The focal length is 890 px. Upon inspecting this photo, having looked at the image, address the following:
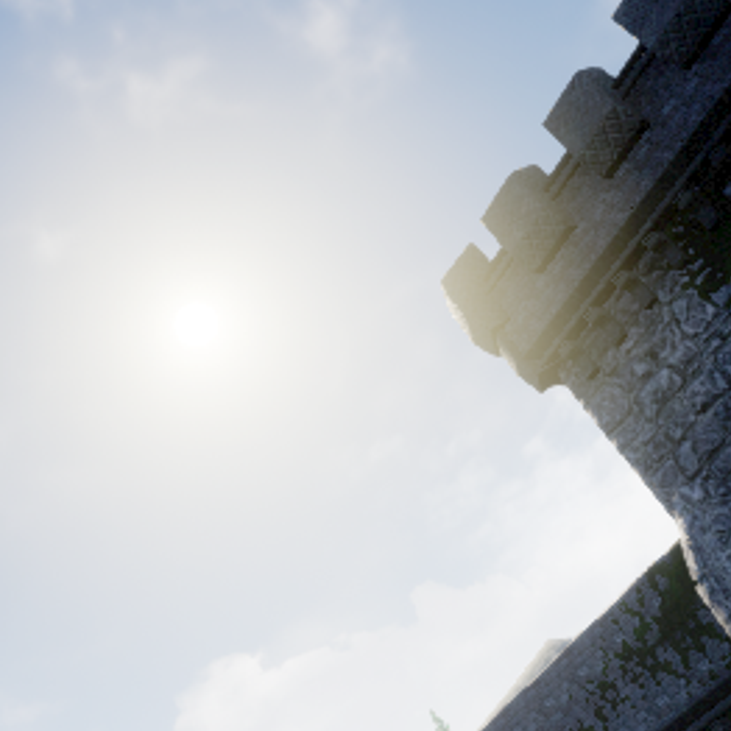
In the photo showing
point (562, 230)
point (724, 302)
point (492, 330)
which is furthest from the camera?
point (492, 330)

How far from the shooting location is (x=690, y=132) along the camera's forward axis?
1631cm

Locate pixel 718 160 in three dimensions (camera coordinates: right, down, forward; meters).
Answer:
(6.31, -3.84, 16.16)

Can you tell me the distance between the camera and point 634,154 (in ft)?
56.7

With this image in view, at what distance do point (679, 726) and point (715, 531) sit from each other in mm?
6616

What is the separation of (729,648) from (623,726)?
365 centimetres

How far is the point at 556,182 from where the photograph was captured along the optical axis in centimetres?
1881

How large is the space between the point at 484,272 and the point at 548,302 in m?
2.08

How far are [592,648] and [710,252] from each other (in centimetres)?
1064

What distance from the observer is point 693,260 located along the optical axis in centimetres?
1710

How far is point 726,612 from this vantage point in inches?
660

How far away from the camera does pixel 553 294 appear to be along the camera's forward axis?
19048mm

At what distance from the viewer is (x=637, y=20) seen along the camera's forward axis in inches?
646

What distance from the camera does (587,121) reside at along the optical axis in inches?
687

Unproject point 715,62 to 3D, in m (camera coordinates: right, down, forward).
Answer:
(6.25, -5.57, 15.88)

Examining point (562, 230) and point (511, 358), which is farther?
point (511, 358)

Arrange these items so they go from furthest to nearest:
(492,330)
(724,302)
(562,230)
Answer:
(492,330) > (562,230) > (724,302)

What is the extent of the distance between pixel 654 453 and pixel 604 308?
299 centimetres

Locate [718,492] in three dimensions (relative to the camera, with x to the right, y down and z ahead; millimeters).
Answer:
(6291, 2093, 17042)

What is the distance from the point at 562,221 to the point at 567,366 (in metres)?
3.18

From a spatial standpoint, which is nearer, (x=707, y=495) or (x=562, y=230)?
(x=707, y=495)

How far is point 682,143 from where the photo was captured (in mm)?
16465
